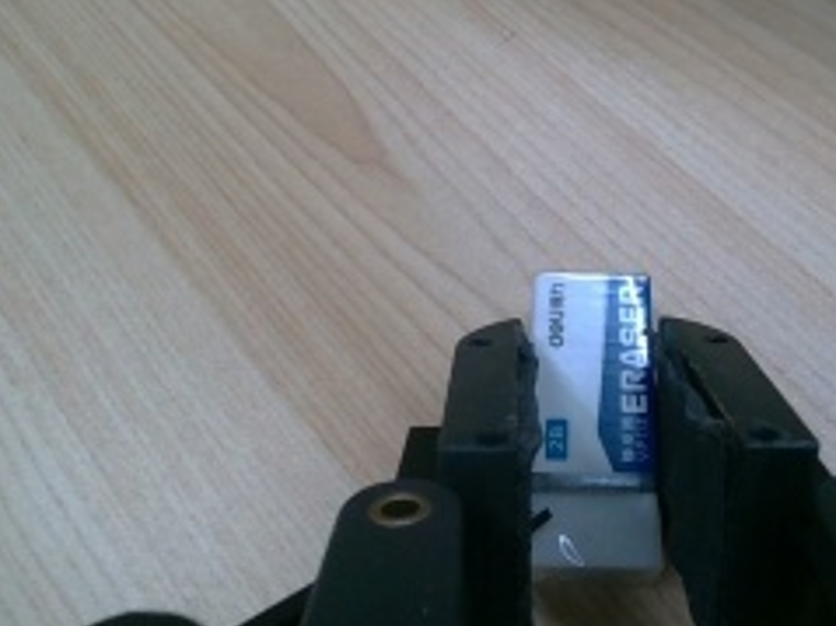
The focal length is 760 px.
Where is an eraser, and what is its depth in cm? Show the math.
Position in the image: (596, 536)
Endpoints: (596, 274), (596, 571)
Apparent span = 571 - 274 = 297 px
Physical span ≈ 3.5 cm
Distance from the camera = focal length × physical span / apparent span = 760 × 3.5 / 297 = 9.0 cm
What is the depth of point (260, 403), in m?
0.117
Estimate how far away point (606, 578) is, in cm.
8.7
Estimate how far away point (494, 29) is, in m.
0.152
